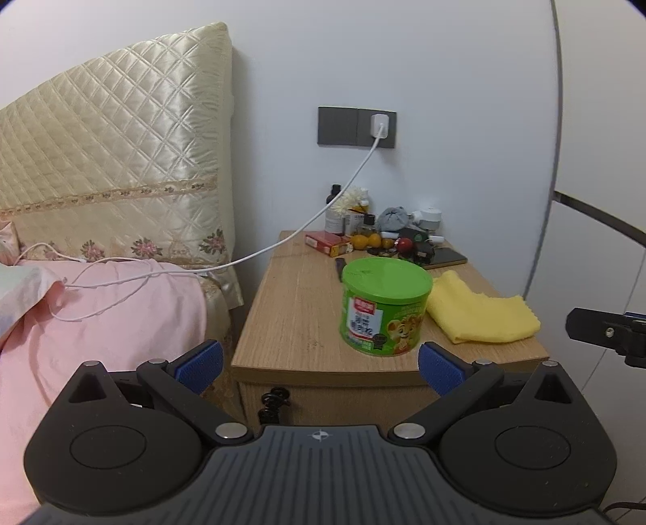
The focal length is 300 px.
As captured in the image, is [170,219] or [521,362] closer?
[521,362]

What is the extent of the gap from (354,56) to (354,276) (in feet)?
1.64

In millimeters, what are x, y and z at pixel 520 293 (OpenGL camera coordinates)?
(592, -71, -762)

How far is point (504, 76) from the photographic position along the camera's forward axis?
513 millimetres

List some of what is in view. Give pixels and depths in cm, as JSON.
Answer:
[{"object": "plastic lid", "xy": [387, 278], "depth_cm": 32.3}]

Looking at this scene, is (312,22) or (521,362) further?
(312,22)

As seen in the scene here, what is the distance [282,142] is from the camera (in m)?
0.61

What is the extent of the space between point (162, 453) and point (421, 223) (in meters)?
0.66

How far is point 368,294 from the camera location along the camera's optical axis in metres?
0.29

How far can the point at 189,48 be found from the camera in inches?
16.55

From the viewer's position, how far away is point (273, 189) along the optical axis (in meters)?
0.65

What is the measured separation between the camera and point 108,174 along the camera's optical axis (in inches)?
19.18

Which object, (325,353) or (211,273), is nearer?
(325,353)

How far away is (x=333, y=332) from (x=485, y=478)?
0.32 meters

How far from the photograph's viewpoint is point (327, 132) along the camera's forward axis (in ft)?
1.95

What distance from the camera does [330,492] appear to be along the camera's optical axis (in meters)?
0.04

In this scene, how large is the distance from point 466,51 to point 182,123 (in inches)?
24.83

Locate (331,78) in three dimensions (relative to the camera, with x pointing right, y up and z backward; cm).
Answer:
(2.0, 40.2, -54.7)
